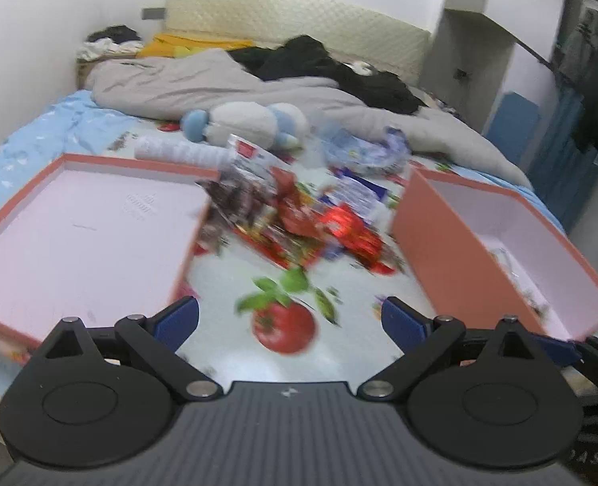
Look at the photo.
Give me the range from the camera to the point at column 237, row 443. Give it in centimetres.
Depth: 4.4 cm.
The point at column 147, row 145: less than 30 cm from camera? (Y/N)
N
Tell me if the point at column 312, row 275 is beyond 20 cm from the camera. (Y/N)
Y
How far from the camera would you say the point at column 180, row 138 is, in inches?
22.8 in from the camera.
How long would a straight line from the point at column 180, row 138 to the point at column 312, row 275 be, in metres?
I'd say 0.435 m.
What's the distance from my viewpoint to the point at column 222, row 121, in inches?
I'd estimate 18.7 in.
